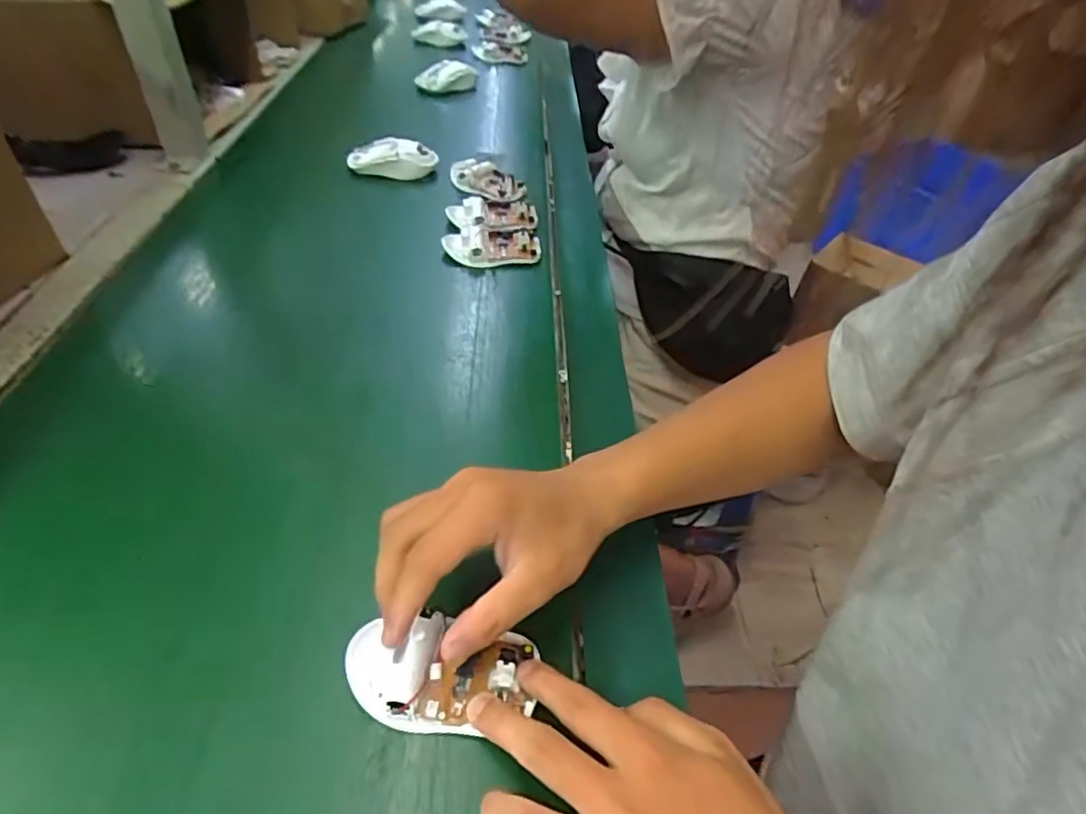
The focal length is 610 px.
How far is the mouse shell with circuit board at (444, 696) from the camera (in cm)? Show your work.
Endpoints: (346, 648), (539, 658)
Real size ~ 9.8 cm
Size in pixels = sqrt((539 - 346)**2 + (658 - 648)**2) = 193 px
Distance from the camera = focal length * real size / size in pixels = 610 * 9.8 / 193 = 31.0 cm
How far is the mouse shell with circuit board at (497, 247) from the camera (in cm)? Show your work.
Endpoints: (442, 247), (541, 247)
Real size ~ 10.0 cm
Size in pixels = 541 - 442 = 99 px
Distance from the camera = focal length * real size / size in pixels = 610 * 10.0 / 99 = 61.6 cm
